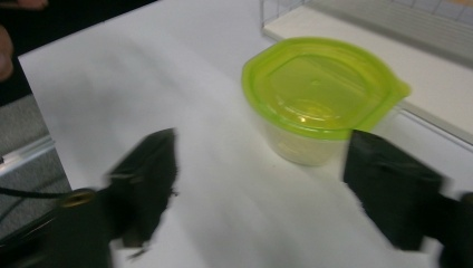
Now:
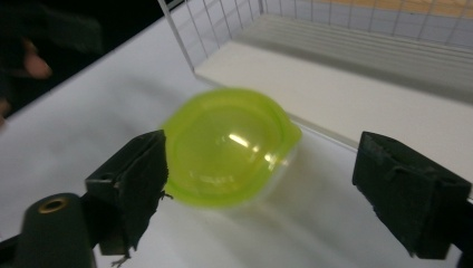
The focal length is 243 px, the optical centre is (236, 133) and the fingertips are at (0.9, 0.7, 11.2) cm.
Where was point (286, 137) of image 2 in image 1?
[387, 100]
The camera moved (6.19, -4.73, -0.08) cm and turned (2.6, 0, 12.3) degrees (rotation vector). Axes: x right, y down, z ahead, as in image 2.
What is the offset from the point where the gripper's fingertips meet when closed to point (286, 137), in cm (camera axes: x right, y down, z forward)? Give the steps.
Same point in image 1: (387, 100)
Lens distortion: small
Without the rotation = (387, 100) rotated by (-2.6, 0, -12.3) degrees = (377, 80)
Shift in x = 377 − 286 = 91 px
Pixels from centre = 377 − 236 = 141 px
Depth = (focal length × move right − pixels from centre × move ahead) / shift = (243 × 6.19 − 141 × (-0.08)) / 91 = (1504.17 − (-11.28)) / 91 = 1515.45 / 91 = 16.7 cm
Right of the camera = (x − centre x) × depth / focal length = (286 − 236) × 16.7 / 243 = 3.4 cm
Down from the camera = (y − centre y) × depth / focal length = (137 − 133) × 16.7 / 243 = 0.3 cm
From the fingertips = (right, down, depth) − fingertips = (3.4, 0.3, 16.7) − (0.9, 0.7, 11.2) = (2.5, -0.4, 5.5) cm
Between the fingers? no
